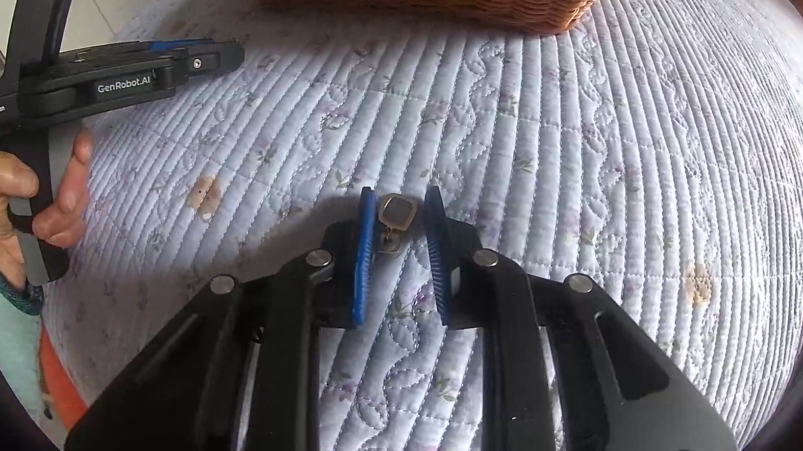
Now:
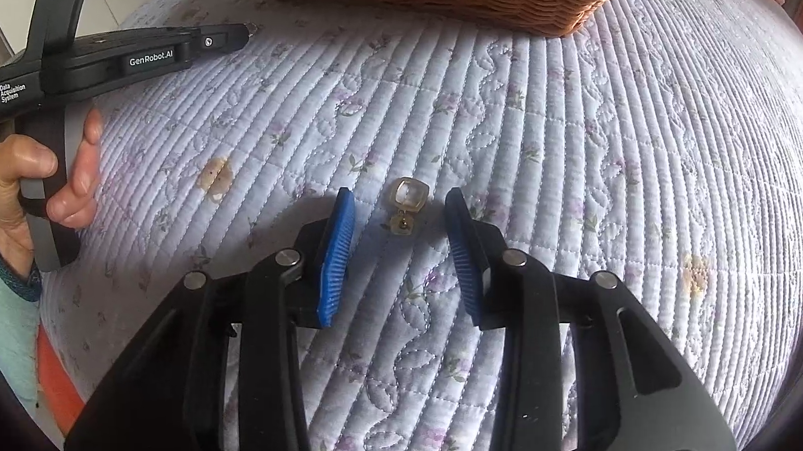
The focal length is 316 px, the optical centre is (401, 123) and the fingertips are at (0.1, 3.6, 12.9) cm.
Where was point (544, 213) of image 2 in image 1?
[538, 227]
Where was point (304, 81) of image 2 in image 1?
[290, 94]
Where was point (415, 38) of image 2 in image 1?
[403, 43]
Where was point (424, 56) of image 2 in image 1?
[412, 62]
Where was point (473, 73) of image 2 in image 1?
[463, 78]
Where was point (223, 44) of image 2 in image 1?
[213, 65]
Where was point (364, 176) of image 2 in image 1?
[350, 192]
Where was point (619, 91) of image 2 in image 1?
[618, 91]
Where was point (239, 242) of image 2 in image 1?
[228, 262]
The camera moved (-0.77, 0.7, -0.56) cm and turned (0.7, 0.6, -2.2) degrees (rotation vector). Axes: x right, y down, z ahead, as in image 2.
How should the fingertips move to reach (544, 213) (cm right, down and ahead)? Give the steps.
In image 1: (538, 227)
Lens distortion: large, but it has little effect on this depth
Without the rotation = (538, 227) rotated by (-0.7, -0.6, 2.2) degrees = (530, 236)
Disparity in y = 236 - 213 = 23 px
Pixels from centre = 236 - 123 = 113 px
Depth = (focal length * move down - pixels from centre * move ahead) / disparity = (316 * 0.7 - 113 * (-0.56)) / 23 = (221.2 - (-63.28)) / 23 = 284.48 / 23 = 12.4 cm
Right of the camera ~ 6.3 cm
Down from the camera ~ 3.9 cm
From the fingertips = (right, down, depth) - fingertips = (6.3, 3.9, 12.4) - (0.1, 3.6, 12.9) = (6.2, 0.3, -0.5) cm
Would closing now pinch that exact spot? no
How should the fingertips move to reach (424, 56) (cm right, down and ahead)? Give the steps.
In image 1: (412, 62)
Lens distortion: small
Without the rotation = (412, 62) rotated by (-0.7, -0.6, 2.2) degrees = (411, 66)
Disparity in x = 411 - 424 = -13 px
Pixels from centre = 411 - 401 = 10 px
Depth = (focal length * move right - pixels from centre * move ahead) / disparity = (316 * (-0.77) - 10 * (-0.56)) / (-13) = (-243.32 - (-5.6)) / (-13) = -237.72 / (-13) = 18.3 cm
Right of the camera = (x - centre x) * depth / focal length = (424 - 401) * 18.3 / 316 = 1.3 cm
Down from the camera = (y - centre y) * depth / focal length = (56 - 123) * 18.3 / 316 = -3.9 cm
From the fingertips = (right, down, depth) - fingertips = (1.3, -3.9, 18.3) - (0.1, 3.6, 12.9) = (1.2, -7.5, 5.4) cm
Would closing now pinch that exact spot? no
